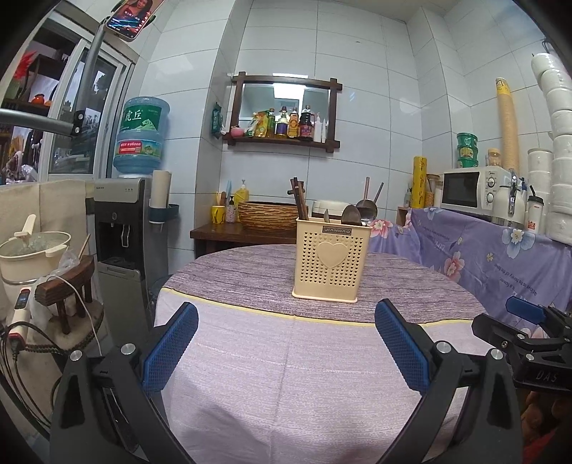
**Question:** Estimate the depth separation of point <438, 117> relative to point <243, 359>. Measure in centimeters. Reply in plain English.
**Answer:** 86.1 centimetres behind.

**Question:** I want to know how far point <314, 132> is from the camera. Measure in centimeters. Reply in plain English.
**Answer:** Roughly 127.5 centimetres from the viewpoint.

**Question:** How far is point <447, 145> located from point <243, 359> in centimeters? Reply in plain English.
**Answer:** About 158.5 centimetres.

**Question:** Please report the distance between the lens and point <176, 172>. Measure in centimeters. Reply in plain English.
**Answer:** 100.8 centimetres or so.

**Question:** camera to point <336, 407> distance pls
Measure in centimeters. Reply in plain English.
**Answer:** Somewhere near 17.1 centimetres.

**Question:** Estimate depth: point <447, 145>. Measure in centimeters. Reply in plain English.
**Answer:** It's 106.2 centimetres away.

